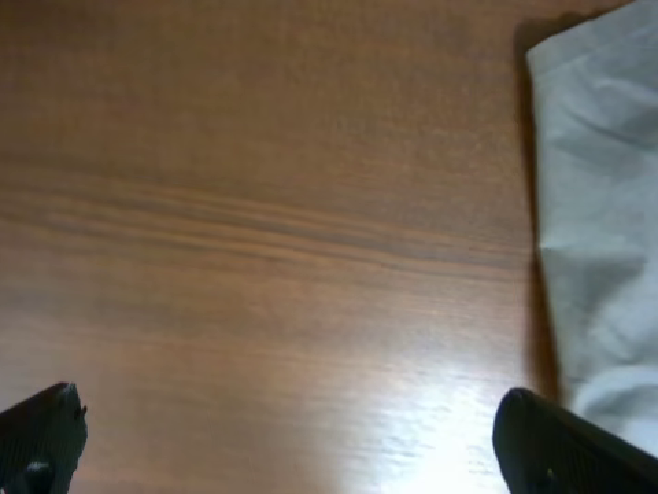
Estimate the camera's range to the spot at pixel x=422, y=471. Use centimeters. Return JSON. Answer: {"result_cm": 33.4}
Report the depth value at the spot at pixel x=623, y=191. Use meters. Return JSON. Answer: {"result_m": 0.285}
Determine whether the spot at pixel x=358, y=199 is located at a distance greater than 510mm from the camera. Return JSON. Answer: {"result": false}
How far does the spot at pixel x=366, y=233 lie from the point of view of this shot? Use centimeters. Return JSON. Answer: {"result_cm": 30.2}
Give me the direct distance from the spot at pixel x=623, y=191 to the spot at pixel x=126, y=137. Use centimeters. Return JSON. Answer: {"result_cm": 30.8}
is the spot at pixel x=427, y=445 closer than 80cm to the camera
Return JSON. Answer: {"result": true}
